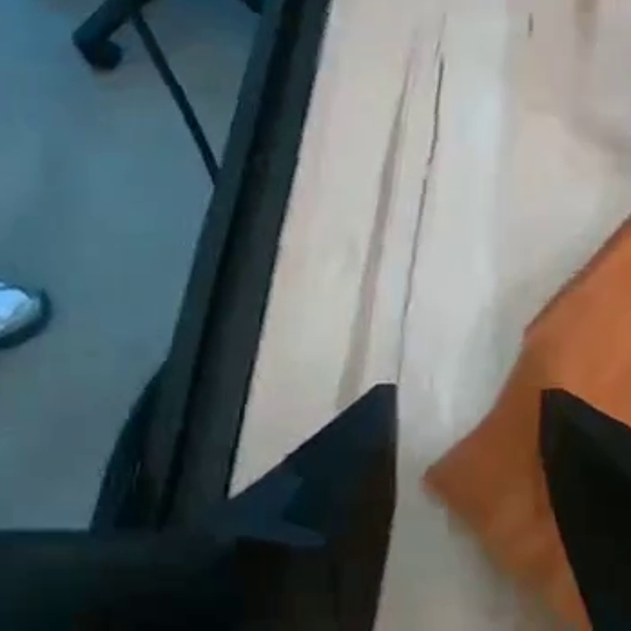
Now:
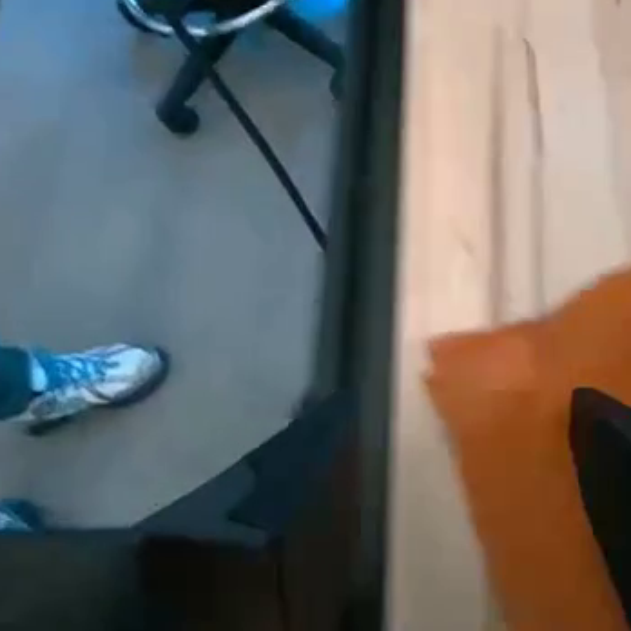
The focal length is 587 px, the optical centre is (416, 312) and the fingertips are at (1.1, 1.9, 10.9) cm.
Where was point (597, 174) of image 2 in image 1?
[481, 198]
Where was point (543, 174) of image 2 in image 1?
[430, 188]
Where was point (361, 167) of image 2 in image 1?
[259, 145]
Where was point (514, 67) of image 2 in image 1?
[424, 76]
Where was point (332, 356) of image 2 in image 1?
[195, 335]
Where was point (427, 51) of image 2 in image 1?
[341, 42]
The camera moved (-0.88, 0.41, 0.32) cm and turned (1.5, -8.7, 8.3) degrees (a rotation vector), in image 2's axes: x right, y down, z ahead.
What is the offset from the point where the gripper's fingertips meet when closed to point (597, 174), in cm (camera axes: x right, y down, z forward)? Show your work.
Same point in image 1: (481, 198)
Lens distortion: small
Corrected for the turn = (481, 198) rotated by (-1.5, 8.7, -8.3) degrees = (556, 196)
Disparity in x = 556 - 597 = -41 px
Pixels from centre = 556 - 416 = 140 px
Depth = (focal length * move right - pixels from centre * move ahead) / disparity = (587 * (-0.88) - 140 * 0.32) / (-41) = (-516.56 - 44.8) / (-41) = -561.36 / (-41) = 13.7 cm
Right of the camera = (x - centre x) * depth / focal length = (597 - 416) * 13.7 / 587 = 4.2 cm
Down from the camera = (y - centre y) * depth / focal length = (174 - 312) * 13.7 / 587 = -3.2 cm
Offset = (right, down, depth) - fingertips = (4.2, -3.2, 13.7) - (1.1, 1.9, 10.9) = (3.1, -5.1, 2.8) cm
Between the fingers? no
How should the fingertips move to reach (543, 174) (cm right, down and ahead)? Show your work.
Same point in image 1: (430, 188)
Lens distortion: small
Corrected for the turn = (430, 188) rotated by (-1.5, 8.7, -8.3) degrees = (502, 195)
Disparity in x = 502 - 543 = -41 px
Pixels from centre = 502 - 416 = 86 px
Depth = (focal length * move right - pixels from centre * move ahead) / disparity = (587 * (-0.88) - 86 * 0.32) / (-41) = (-516.56 - 27.52) / (-41) = -544.08 / (-41) = 13.3 cm
Right of the camera = (x - centre x) * depth / focal length = (543 - 416) * 13.3 / 587 = 2.9 cm
Down from the camera = (y - centre y) * depth / focal length = (174 - 312) * 13.3 / 587 = -3.1 cm
Offset = (right, down, depth) - fingertips = (2.9, -3.1, 13.3) - (1.1, 1.9, 10.9) = (1.8, -5.0, 2.4) cm
Between the fingers? no
